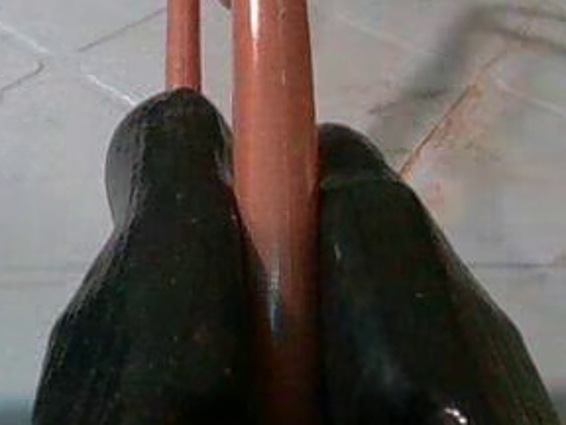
1. Give the pixel coordinates of a pink bar.
<274, 32>
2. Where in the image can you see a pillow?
Not visible.
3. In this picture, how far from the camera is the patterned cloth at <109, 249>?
No patterned cloth in view.
